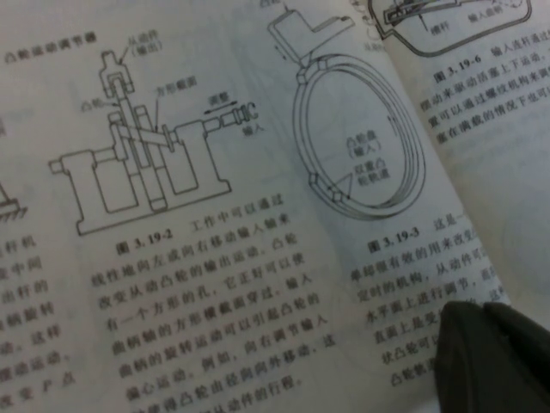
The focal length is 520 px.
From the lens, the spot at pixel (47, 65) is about 13 cm away.
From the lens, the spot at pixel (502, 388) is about 8 cm away.
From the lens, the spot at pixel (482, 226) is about 13 cm away.
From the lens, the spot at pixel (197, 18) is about 13 cm away.
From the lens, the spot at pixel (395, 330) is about 12 cm away.
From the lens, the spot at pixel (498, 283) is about 13 cm away.
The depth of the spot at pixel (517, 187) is 13 cm.
